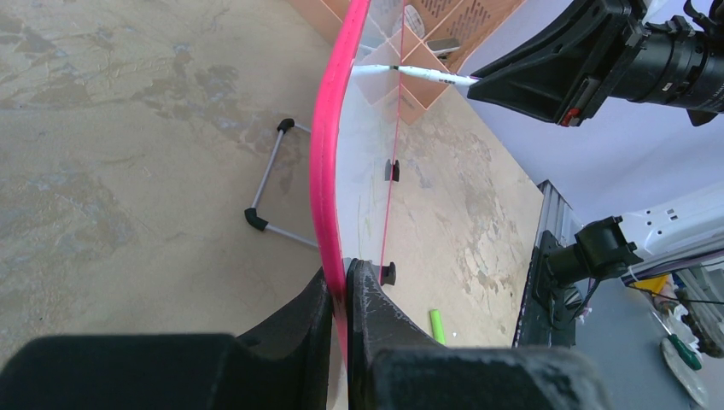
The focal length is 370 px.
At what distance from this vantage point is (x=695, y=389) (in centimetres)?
79.0

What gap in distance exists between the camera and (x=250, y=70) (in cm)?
44.7

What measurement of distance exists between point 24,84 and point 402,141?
444mm

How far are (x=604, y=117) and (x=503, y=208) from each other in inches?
12.63

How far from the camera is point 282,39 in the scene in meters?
0.515

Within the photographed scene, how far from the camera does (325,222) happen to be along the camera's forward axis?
0.325ft

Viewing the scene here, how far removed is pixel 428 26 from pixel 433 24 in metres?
0.011

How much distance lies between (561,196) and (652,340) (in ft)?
1.255

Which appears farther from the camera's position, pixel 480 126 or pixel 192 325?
pixel 480 126

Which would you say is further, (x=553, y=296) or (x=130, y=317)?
(x=553, y=296)

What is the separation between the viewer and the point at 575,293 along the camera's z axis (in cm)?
66.3

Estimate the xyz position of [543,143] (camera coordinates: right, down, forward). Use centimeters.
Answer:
(41.1, -15.3, 85.3)

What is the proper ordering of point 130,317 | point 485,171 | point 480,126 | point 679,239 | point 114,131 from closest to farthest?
point 130,317 < point 114,131 < point 679,239 < point 485,171 < point 480,126

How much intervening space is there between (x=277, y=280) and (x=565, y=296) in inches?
21.25

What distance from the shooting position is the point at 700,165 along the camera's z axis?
742 mm

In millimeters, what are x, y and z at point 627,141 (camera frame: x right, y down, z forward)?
(557, -144, 776)

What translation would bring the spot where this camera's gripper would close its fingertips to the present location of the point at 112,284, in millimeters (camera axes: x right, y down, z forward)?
(-176, 29, 113)

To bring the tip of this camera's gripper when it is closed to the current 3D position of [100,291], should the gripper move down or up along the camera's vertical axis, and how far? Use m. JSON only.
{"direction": "down", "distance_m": 0.033}

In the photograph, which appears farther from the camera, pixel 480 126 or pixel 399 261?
pixel 480 126

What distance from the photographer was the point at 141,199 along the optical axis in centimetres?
30.0

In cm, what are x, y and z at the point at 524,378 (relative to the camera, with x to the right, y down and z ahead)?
(1.4, 1.5, 3.3)

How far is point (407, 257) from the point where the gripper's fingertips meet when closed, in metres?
0.329

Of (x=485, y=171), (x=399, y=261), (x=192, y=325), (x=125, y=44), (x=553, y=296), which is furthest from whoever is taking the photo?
(x=485, y=171)

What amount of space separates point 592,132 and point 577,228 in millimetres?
228

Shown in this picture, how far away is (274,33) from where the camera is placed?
50.9 cm

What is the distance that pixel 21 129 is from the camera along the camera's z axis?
0.270 m

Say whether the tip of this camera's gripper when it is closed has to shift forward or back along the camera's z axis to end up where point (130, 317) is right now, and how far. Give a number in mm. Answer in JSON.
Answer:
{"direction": "forward", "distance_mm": 110}
